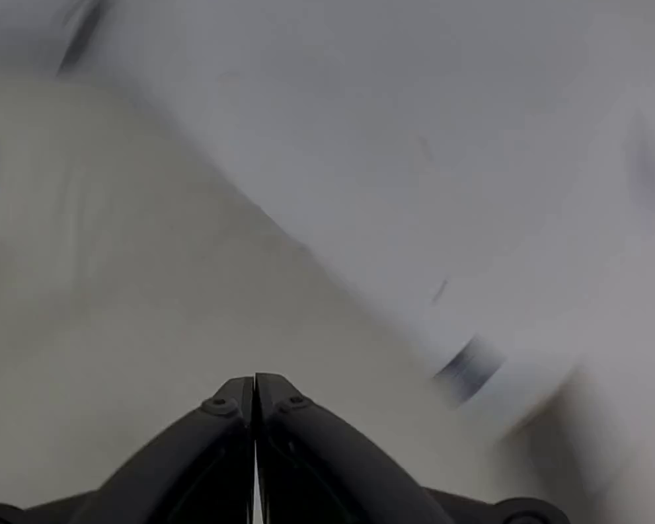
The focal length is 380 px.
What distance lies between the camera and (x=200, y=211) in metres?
0.825

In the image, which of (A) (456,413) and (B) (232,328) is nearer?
(B) (232,328)

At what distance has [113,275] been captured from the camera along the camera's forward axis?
479 mm

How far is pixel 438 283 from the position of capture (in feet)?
4.003

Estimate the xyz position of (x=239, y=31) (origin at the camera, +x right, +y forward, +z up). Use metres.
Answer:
(-0.268, 1.051, 0.755)

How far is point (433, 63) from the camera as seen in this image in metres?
1.017

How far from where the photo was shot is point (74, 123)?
660mm

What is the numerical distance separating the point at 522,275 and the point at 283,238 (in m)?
0.799

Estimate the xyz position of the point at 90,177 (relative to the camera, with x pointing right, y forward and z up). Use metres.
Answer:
(-0.433, 0.582, 0.149)

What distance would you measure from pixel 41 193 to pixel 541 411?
156.4 cm

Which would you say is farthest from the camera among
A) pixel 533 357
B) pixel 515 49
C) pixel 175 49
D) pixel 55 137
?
pixel 533 357

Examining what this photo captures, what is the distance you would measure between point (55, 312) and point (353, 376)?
0.621 meters

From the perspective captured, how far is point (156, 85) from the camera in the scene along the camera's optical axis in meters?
1.141

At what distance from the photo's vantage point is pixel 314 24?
101.9cm

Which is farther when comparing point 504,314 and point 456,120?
point 504,314

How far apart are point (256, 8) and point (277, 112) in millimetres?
366

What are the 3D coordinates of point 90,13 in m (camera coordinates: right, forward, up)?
(-0.828, 0.952, 0.887)

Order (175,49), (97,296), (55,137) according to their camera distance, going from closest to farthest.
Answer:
(97,296)
(55,137)
(175,49)

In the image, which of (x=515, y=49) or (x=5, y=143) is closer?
(x=5, y=143)

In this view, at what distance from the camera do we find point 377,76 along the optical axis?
1052 mm

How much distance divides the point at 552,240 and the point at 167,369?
1.190m

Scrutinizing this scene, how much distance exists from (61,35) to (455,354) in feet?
5.885

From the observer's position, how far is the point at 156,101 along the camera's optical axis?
1160mm
